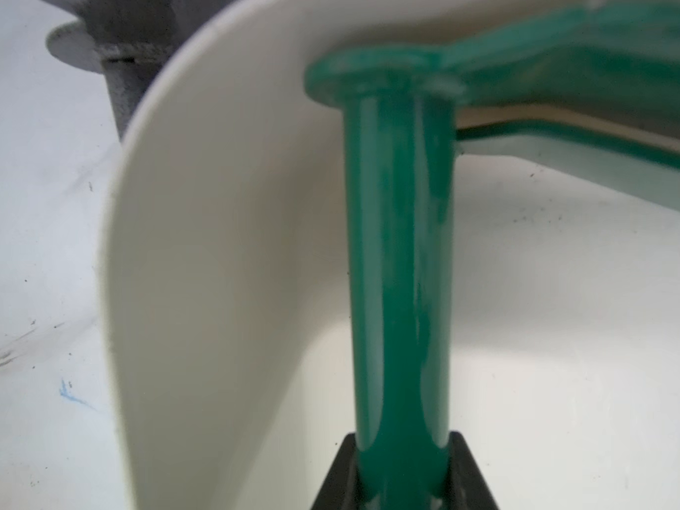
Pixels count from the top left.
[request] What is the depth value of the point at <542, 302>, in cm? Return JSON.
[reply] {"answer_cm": 10.5}
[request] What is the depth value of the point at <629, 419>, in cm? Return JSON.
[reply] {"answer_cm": 10.1}
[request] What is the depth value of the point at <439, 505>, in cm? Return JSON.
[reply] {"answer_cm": 6.9}
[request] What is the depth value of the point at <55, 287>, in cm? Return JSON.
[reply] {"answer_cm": 18.5}
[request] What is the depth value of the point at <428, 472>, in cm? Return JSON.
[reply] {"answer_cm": 6.7}
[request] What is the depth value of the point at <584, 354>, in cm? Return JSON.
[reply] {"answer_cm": 10.3}
